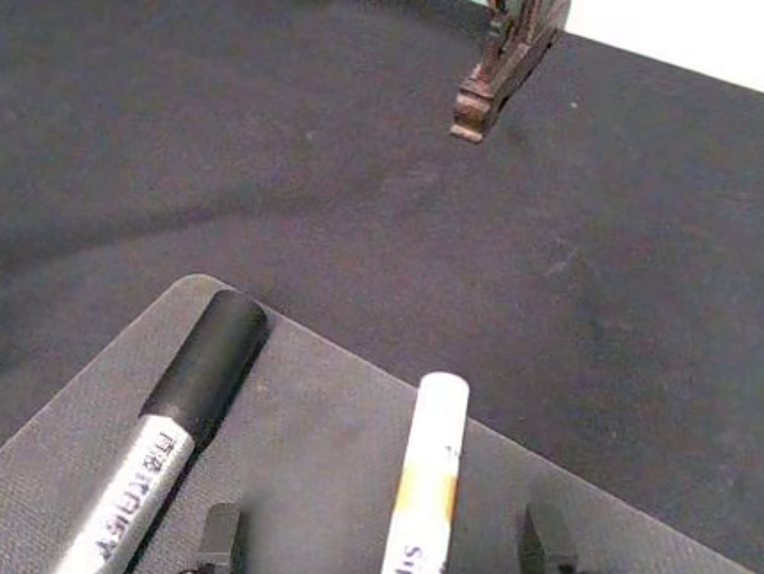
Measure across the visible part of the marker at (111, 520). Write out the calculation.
True size ≈ 1.4 cm
Edges: (91, 508), (141, 538)
Size in the image = √((141 − 91)² + (538 − 508)²) = 58 px
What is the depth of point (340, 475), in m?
0.194
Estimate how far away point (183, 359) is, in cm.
19.8
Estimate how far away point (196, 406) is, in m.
0.191
